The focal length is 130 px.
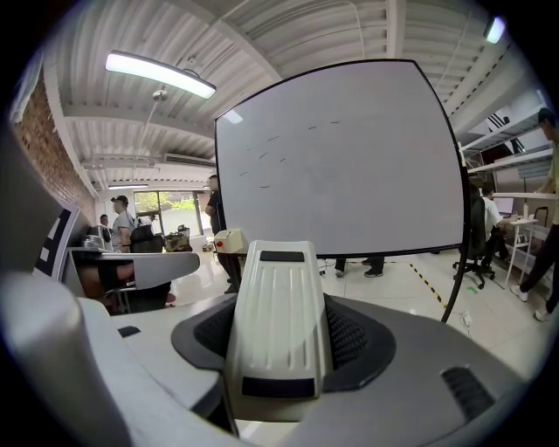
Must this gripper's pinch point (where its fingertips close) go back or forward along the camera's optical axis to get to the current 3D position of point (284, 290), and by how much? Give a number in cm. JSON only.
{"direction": "back", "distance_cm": 2.9}

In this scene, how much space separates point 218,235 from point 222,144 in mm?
540

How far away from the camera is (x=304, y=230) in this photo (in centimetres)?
55.2

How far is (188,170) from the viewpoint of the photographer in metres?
2.936

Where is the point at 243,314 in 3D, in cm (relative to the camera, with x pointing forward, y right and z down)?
(7.3, -2.4, 5.9)

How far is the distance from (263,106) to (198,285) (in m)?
2.821

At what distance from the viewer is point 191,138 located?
2.229 m

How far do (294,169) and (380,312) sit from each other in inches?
21.87

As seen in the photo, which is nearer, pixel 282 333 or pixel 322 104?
pixel 282 333

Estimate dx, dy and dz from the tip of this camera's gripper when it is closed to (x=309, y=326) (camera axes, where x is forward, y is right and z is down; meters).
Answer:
(-0.042, 0.024, 0.006)

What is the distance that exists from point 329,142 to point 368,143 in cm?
14.9

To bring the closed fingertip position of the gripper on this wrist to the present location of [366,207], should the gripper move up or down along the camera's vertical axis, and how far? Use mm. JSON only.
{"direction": "up", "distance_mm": 114}

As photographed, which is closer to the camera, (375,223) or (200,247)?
(375,223)

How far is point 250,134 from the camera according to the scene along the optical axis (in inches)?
23.65

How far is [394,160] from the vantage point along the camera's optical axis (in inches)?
14.52

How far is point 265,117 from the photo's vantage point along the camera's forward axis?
0.555 metres

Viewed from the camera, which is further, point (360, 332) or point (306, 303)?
point (306, 303)

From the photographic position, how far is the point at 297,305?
0.070 meters

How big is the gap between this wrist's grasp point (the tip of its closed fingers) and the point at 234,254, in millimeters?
673

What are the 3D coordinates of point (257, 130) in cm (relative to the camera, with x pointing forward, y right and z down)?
(58.2, -11.7, -47.3)

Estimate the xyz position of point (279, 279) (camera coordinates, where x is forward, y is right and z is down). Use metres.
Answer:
(0.083, -0.001, 0.037)

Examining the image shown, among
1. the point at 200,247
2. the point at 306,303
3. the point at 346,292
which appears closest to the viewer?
the point at 306,303

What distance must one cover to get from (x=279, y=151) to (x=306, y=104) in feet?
0.837

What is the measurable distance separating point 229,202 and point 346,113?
70.9 cm

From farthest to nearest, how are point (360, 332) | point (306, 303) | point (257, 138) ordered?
point (257, 138) → point (306, 303) → point (360, 332)

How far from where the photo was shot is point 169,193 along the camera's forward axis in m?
3.654

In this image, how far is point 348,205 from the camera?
0.465m
